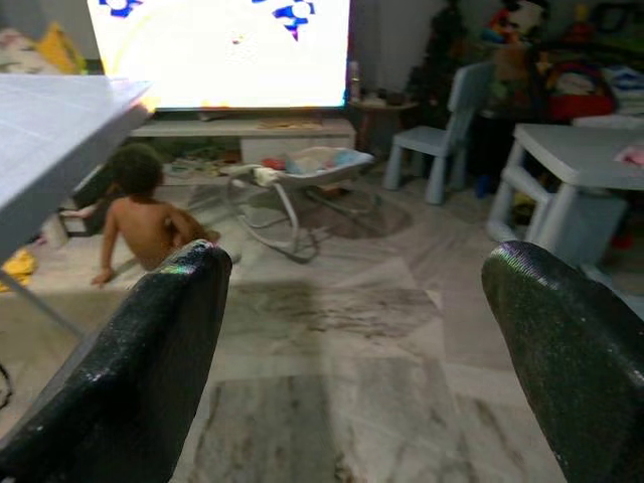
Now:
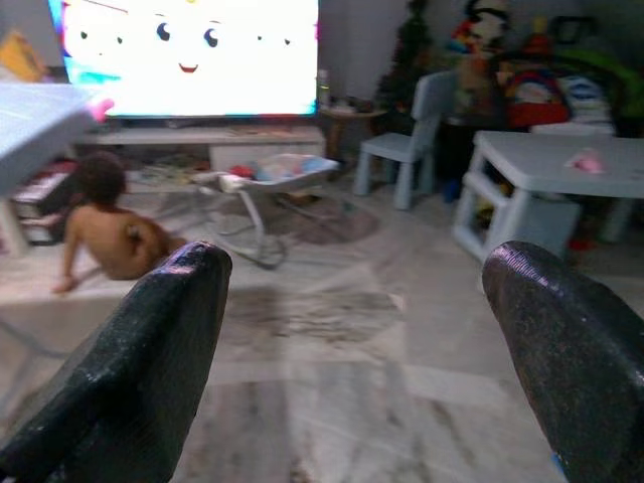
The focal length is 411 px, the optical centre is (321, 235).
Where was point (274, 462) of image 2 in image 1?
[317, 457]
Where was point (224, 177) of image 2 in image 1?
[259, 170]
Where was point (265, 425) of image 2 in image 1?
[306, 420]
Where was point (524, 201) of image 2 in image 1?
[570, 197]
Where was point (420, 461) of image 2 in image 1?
[466, 461]
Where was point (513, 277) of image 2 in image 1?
on the gripper
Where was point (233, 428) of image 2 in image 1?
[275, 422]
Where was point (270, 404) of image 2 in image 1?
[310, 398]
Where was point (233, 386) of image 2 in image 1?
[273, 380]
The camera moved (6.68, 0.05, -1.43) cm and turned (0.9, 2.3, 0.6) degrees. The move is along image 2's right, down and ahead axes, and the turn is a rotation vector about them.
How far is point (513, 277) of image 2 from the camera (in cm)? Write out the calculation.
Match in image 1: it moves with the camera, so can't triangulate
Depth ≈ 8.9 cm
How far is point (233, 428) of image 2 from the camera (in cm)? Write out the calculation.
Match in image 1: (275, 422)
Lens distortion: small
Without the rotation = (275, 422) rotated by (-0.9, -2.3, -0.6) degrees = (260, 431)
Disparity in x = 260 - 233 = 27 px
Pixels from centre = 260 - 321 = -61 px
Depth = (focal length · move right - pixels from centre · move ahead) / disparity = (411 · 6.68 - (-61) · (-1.43)) / 27 = (2745.48 - 87.23) / 27 = 2658.25 / 27 = 98.5 cm
